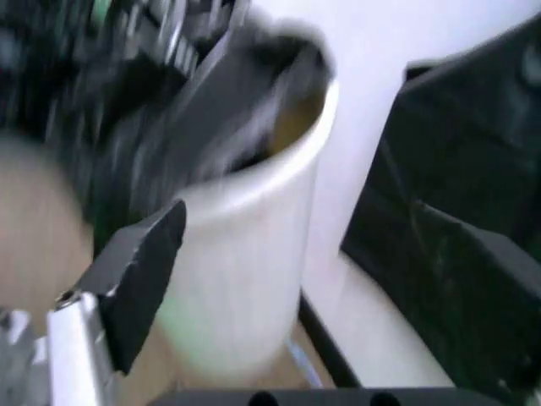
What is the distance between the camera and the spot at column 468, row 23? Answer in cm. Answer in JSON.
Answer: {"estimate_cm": 39.1}
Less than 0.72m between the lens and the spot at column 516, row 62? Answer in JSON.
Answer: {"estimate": true}
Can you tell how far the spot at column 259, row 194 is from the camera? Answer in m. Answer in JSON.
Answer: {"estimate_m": 0.183}
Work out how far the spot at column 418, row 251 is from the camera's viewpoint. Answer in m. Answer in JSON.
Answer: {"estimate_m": 0.412}
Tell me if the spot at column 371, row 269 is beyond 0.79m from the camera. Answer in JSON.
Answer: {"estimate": false}
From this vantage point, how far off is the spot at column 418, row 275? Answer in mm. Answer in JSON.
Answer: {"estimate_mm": 411}
